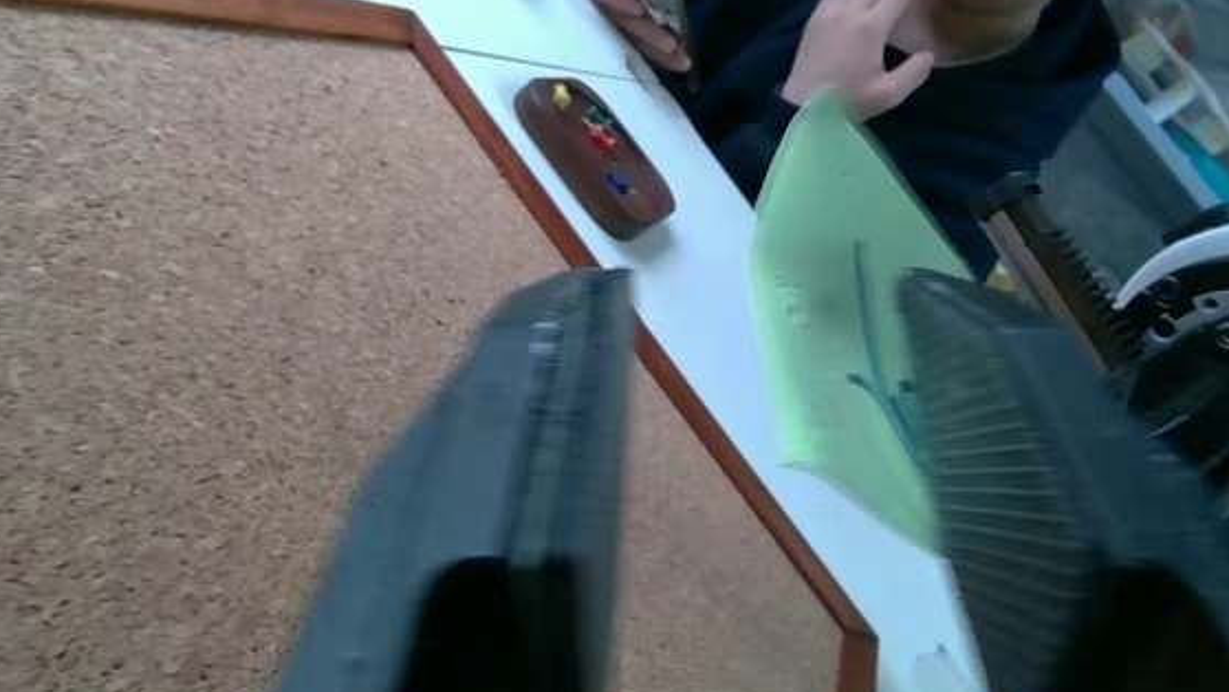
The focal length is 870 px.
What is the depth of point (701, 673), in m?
0.226
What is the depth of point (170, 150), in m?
0.188
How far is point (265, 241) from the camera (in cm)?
19.5
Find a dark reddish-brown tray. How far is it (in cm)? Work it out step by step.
Position in the image: (613, 179)
Edges: (539, 80), (649, 226)
Size in the image = √((649 − 539)² + (226 − 80)²) = 183 px
Actual size ≈ 8.5 cm
Depth = focal length × actual size / size in the image = 870 × 8.5 / 183 = 40.4 cm
